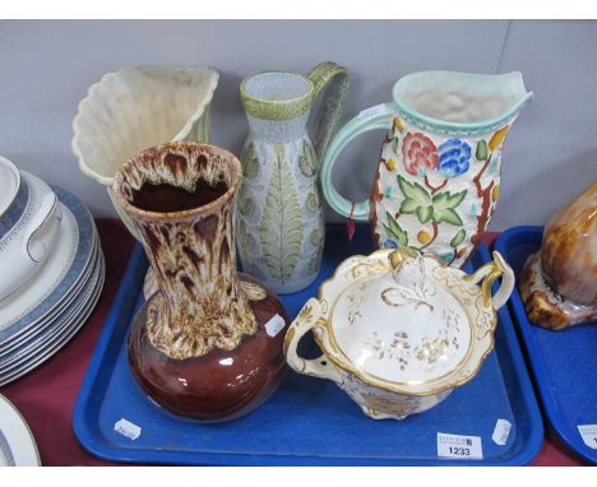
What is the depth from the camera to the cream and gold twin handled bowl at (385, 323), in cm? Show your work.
Edge pixels: (285, 335), (495, 333)
Actual size across the line of sight ≈ 19.9 cm
Size in pixels = √((495 - 285)² + (335 - 333)²) = 210 px
Focal length ≈ 550 px
Depth = focal length · actual size / size in pixels = 550 · 19.9 / 210 = 52.1 cm
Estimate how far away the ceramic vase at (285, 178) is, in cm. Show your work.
Edge pixels: (294, 73), (286, 294)
Actual size across the line of sight ≈ 25.7 cm
Size in pixels = √((294 - 286)² + (294 - 73)²) = 221 px
Depth = focal length · actual size / size in pixels = 550 · 25.7 / 221 = 64.0 cm
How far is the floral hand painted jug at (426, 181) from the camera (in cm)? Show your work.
Edge pixels: (517, 71), (452, 266)
Actual size across the line of sight ≈ 22.4 cm
Size in pixels = √((517 - 452)² + (266 - 71)²) = 206 px
Depth = focal length · actual size / size in pixels = 550 · 22.4 / 206 = 59.8 cm
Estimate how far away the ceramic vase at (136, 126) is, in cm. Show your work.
Edge pixels: (139, 66), (139, 240)
Actual size across the line of sight ≈ 21.4 cm
Size in pixels = 240 - 66 = 174 px
Depth = focal length · actual size / size in pixels = 550 · 21.4 / 174 = 67.6 cm
